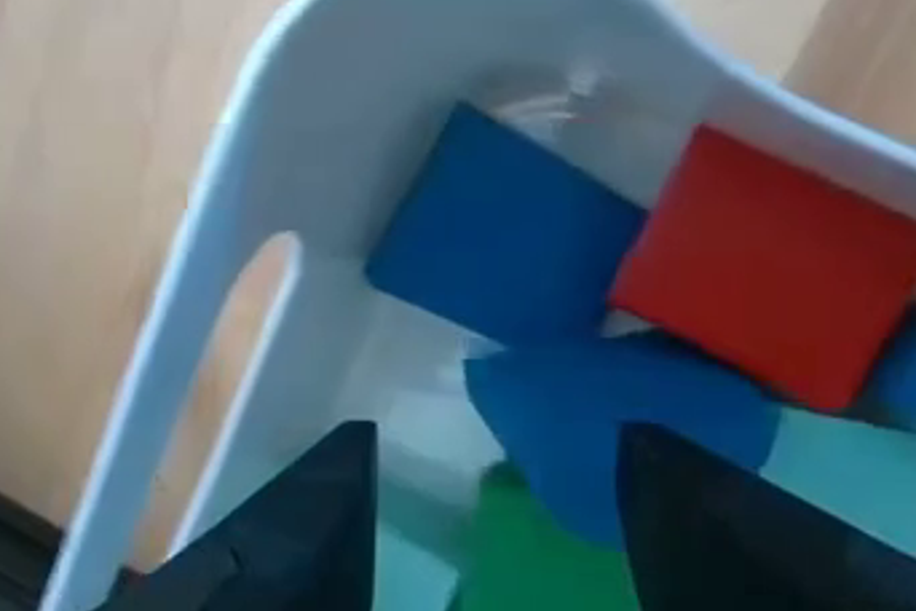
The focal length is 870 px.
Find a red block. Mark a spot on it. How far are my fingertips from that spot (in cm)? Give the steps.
Where the fingertips would meet: at (489, 466), depth: about 11.0 cm
Red block: at (772, 266), depth: about 12.3 cm
Ahead = object depth - fingertip depth = 12.3 - 11.0 = 1.3 cm
Right of the fingertips: about 4.2 cm
Down from the fingertips: about -2.6 cm
Straight-line distance = sqrt(ahead^2 + right^2 + down^2) = sqrt(1.3^2 + 4.2^2 + (-2.6)^2) = 5.1 cm
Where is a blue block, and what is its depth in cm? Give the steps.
Position in the image: (512, 234)
Edge pixels: (465, 326), (556, 159)
Size in the image = sqrt((556 - 465)^2 + (326 - 159)^2) = 190 px
Actual size: about 3.0 cm
Depth = focal length * actual size / size in the image = 870 * 3.0 / 190 = 13.7 cm
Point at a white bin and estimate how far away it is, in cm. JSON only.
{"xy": [464, 1], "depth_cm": 9.4}
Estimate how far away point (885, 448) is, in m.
0.130
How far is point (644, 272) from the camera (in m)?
0.128
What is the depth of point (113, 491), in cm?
9.7
